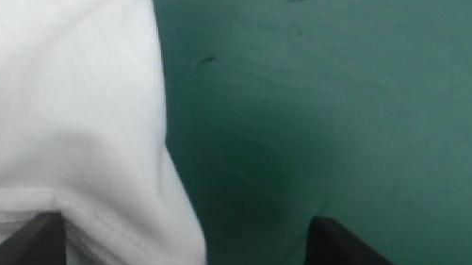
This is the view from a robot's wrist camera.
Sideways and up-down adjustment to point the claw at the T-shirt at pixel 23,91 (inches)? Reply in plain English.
Shift 1.6 in left and 1.5 in up.

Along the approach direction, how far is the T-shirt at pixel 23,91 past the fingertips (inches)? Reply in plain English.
The T-shirt at pixel 23,91: 0.5 in.

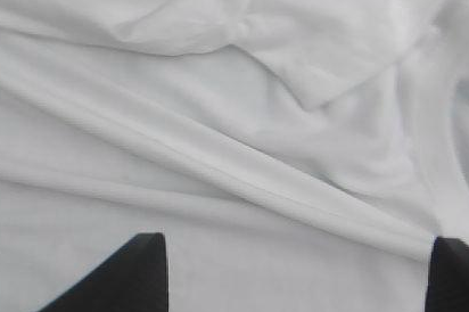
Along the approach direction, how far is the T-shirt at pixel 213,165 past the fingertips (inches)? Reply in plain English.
The T-shirt at pixel 213,165: 7.9 in.

